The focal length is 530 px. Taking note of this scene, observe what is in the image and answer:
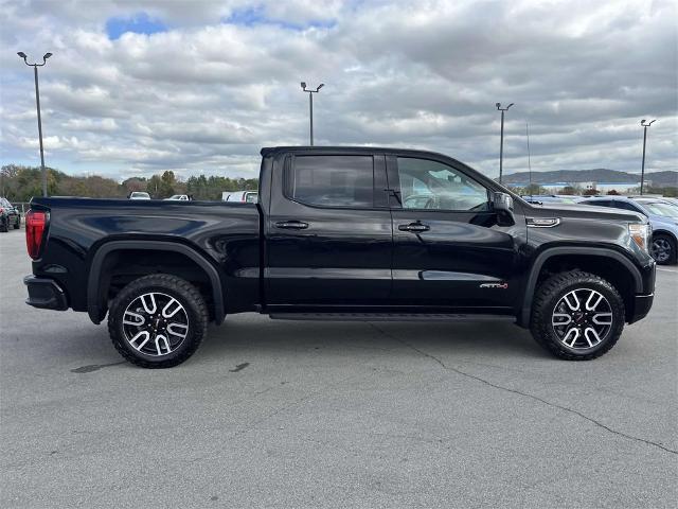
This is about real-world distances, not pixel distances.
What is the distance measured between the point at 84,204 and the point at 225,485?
2.92 metres

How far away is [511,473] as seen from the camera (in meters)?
2.94

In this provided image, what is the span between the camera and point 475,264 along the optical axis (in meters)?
4.73

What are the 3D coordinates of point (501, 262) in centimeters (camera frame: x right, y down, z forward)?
(144, 7, 474)

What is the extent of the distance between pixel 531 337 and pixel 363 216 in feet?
8.20

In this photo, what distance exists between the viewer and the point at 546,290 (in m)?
4.84

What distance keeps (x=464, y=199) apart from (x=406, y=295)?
1017 millimetres

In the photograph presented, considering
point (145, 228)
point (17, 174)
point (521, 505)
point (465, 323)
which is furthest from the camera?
point (17, 174)

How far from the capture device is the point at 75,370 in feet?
15.3

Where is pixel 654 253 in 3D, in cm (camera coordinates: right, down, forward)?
(734, -1, 1245)

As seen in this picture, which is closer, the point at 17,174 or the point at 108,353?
the point at 108,353

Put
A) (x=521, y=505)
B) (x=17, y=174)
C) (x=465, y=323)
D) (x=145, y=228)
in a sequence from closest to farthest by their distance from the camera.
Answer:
(x=521, y=505), (x=145, y=228), (x=465, y=323), (x=17, y=174)

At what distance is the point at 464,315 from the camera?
4.88m

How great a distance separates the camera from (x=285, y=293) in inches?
187

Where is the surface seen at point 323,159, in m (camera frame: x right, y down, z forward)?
(-0.14, -0.87, 4.91)

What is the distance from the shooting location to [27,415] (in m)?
3.72

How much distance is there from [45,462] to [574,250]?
435 cm

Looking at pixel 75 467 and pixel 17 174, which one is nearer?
pixel 75 467

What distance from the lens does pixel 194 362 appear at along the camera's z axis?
4.90 metres

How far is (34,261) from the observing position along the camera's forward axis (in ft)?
15.3

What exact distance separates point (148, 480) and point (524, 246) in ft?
11.5

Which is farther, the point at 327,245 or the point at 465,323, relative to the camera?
the point at 465,323

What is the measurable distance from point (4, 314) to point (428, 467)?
6210mm
